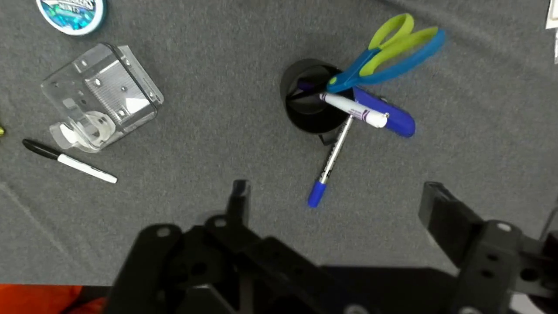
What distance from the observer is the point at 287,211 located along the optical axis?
21.48 inches

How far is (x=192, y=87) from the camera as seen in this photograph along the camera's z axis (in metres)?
0.459

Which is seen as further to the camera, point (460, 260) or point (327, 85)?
point (327, 85)

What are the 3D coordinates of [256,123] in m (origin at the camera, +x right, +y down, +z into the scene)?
(-0.034, -0.055, 0.485)

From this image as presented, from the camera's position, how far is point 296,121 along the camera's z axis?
0.401m

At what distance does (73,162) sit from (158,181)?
0.411 feet

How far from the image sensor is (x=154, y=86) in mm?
449

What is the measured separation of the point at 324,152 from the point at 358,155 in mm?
54

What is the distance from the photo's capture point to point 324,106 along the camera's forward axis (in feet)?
1.469

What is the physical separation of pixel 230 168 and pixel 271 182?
7.0cm

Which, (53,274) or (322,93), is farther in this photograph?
(53,274)

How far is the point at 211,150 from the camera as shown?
49.7 cm

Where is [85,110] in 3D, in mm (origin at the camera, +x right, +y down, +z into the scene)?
(-277, -71, 457)

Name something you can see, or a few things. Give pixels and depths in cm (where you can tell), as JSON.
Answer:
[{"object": "table", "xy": [209, 87], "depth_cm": 46.0}, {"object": "black cup", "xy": [308, 121], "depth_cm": 42.3}, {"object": "clear box", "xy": [114, 89]}, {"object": "silver pen", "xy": [334, 155], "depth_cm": 49.6}, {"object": "white marker", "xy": [350, 105], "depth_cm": 35.3}]

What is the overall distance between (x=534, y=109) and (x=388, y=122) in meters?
0.237

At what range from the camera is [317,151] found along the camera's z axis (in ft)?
1.667

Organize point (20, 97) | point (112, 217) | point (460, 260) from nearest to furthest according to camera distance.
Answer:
point (460, 260), point (20, 97), point (112, 217)

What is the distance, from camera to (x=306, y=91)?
1.317 feet
